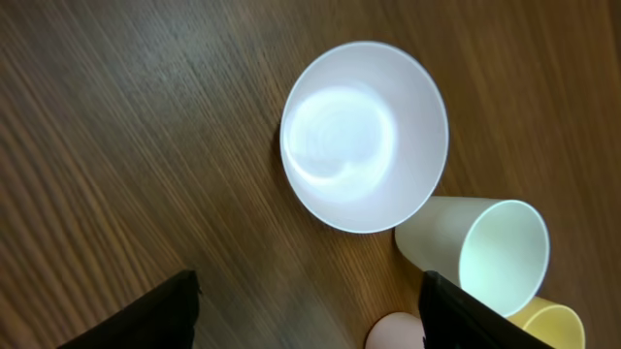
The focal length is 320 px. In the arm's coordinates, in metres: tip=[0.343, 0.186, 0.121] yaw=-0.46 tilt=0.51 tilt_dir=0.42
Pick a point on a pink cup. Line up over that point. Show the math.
Pink cup: at (398, 333)
Where the gripper would land: (245, 208)
Offset right in the picture ≈ 0.112 m
Offset up in the picture ≈ -0.100 m
Picture right, in the arm's axes = (cos(yaw), sin(yaw)) = (cos(-0.46), sin(-0.46)) = (0.896, -0.444)
Picture up, in the arm's axes = (-sin(yaw), cos(yaw)) = (0.444, 0.896)
Move = offset right × picture right + offset up × picture up = 0.112 × (0.896, -0.444) + (-0.100) × (0.444, 0.896) = (0.056, -0.139) m
Target = tip + move = (0.343, 0.186) + (0.056, -0.139) = (0.399, 0.047) m
Length of the move = √(0.056² + (-0.139)²) = 0.150 m
Lined up to begin with (within 0.02 m)? 0.150 ≥ 0.02, so no
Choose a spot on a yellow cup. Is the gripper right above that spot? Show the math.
Yellow cup: at (550, 331)
Where the gripper would land: (245, 208)
Offset right in the picture ≈ 0.221 m
Offset up in the picture ≈ -0.096 m
Picture right, in the arm's axes = (cos(yaw), sin(yaw)) = (cos(-0.46), sin(-0.46)) = (0.896, -0.444)
Picture up, in the arm's axes = (-sin(yaw), cos(yaw)) = (0.444, 0.896)
Move = offset right × picture right + offset up × picture up = 0.221 × (0.896, -0.444) + (-0.096) × (0.444, 0.896) = (0.155, -0.184) m
Target = tip + move = (0.343, 0.186) + (0.155, -0.184) = (0.498, 0.002) m
Length of the move = √(0.155² + (-0.184)²) = 0.241 m
Lined up (within 0.02 m)? 0.241 ≥ 0.02, so no
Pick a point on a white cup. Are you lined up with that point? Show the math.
White cup: at (497, 247)
Where the gripper would land: (245, 208)
Offset right in the picture ≈ 0.171 m
Offset up in the picture ≈ -0.027 m
Picture right, in the arm's axes = (cos(yaw), sin(yaw)) = (cos(-0.46), sin(-0.46)) = (0.896, -0.444)
Picture up, in the arm's axes = (-sin(yaw), cos(yaw)) = (0.444, 0.896)
Move = offset right × picture right + offset up × picture up = 0.171 × (0.896, -0.444) + (-0.027) × (0.444, 0.896) = (0.141, -0.100) m
Target = tip + move = (0.343, 0.186) + (0.141, -0.100) = (0.484, 0.086) m
Length of the move = √(0.141² + (-0.100)²) = 0.173 m
Lined up (within 0.02 m)? 0.173 ≥ 0.02, so no
